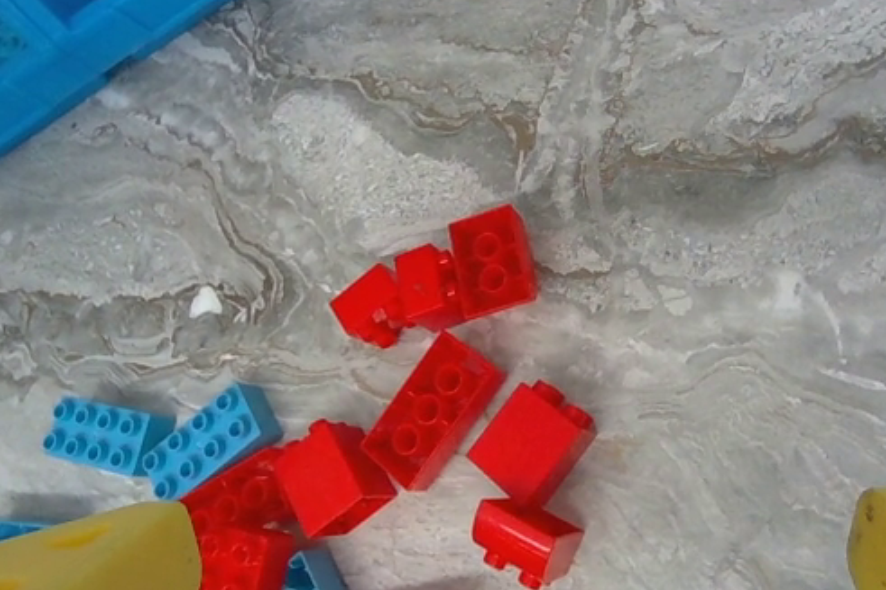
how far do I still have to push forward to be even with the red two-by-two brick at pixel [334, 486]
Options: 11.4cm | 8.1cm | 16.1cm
16.1cm
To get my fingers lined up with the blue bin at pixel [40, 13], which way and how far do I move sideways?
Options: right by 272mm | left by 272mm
left by 272mm
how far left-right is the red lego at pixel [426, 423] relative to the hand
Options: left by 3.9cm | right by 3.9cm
left by 3.9cm
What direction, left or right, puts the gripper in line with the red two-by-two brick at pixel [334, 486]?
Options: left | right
left
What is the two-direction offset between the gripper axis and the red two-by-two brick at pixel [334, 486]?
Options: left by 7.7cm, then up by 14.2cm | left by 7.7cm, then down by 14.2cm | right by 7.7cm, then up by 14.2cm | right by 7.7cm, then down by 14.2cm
left by 7.7cm, then down by 14.2cm
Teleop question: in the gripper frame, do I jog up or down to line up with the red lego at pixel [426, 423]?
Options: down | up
down
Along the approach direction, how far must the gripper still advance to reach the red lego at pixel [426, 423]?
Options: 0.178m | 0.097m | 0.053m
0.178m
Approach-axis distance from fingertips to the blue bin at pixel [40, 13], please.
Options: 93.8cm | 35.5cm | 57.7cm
35.5cm
